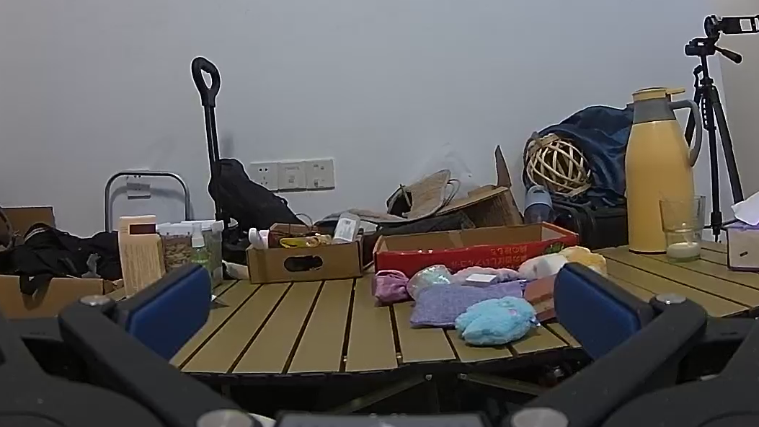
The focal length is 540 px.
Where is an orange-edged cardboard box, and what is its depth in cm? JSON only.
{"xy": [501, 247], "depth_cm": 82.1}
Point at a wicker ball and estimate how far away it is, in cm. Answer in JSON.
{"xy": [553, 163], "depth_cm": 149.1}
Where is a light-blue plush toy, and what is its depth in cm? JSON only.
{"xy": [496, 319], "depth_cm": 55.7}
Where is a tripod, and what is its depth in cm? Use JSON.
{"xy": [705, 45], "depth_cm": 138.5}
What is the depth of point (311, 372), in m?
0.512
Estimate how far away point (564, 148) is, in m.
1.495
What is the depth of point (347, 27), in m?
1.674
